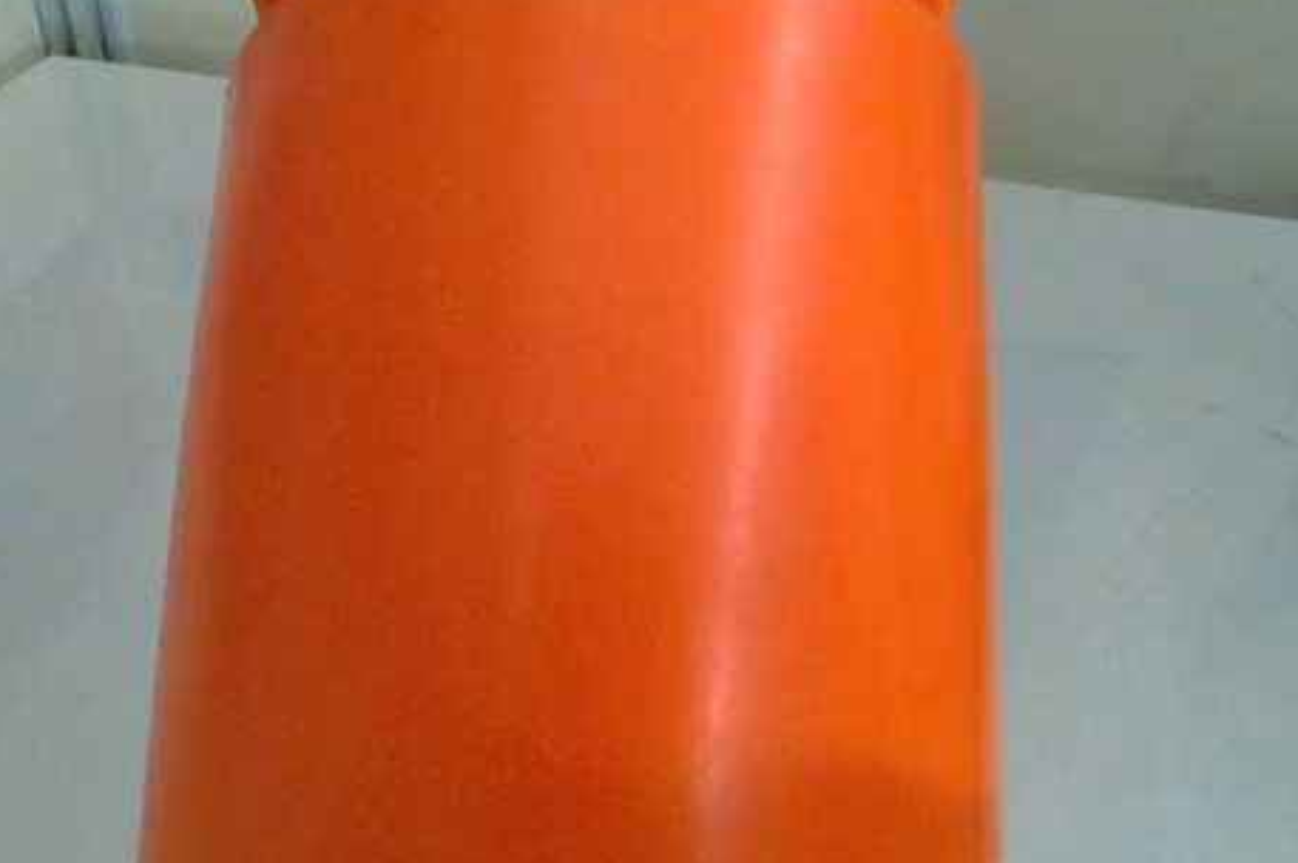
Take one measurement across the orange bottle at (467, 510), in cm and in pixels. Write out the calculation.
True size ≈ 4.7 cm
Opposite edges: (177, 510), (984, 510)
Size in pixels = 984 − 177 = 807 px
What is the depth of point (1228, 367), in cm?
43.0
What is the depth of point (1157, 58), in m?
0.55
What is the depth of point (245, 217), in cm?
6.4
